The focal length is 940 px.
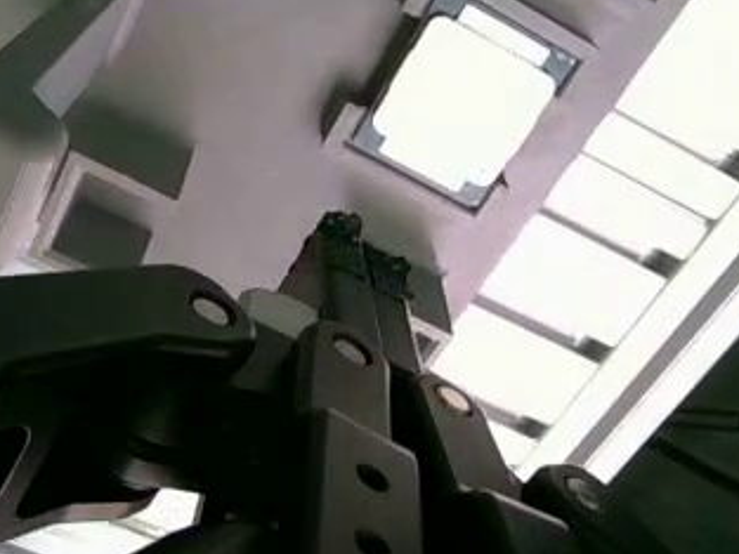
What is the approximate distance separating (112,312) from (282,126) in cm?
20.3

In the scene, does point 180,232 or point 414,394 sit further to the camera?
point 180,232

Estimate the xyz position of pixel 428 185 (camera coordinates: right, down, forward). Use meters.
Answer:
(0.018, -0.028, 0.297)

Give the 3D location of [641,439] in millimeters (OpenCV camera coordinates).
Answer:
(104, 64, 370)

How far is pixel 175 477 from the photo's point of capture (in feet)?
0.35

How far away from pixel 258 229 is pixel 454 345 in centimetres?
8.6

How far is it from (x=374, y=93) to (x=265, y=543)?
0.23 metres

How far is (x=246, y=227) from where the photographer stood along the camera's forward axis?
0.31m

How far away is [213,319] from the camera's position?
0.369 ft

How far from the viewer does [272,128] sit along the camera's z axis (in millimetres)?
298

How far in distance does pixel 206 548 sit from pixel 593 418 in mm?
303

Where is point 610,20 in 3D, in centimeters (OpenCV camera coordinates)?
(7.0, -7.5, 28.8)

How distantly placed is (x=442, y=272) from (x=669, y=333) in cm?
8.8

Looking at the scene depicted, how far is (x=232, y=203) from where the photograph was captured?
0.31 metres

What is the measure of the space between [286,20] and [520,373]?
0.15 meters

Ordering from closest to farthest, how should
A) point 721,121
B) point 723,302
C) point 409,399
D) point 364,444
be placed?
point 364,444 → point 409,399 → point 721,121 → point 723,302

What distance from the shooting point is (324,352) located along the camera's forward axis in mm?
115

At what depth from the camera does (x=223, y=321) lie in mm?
114

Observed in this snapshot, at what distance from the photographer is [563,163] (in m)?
0.31

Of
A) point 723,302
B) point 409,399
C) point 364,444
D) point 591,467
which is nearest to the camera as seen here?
point 364,444

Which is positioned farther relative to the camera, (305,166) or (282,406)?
(305,166)

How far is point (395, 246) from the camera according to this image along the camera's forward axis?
0.32m
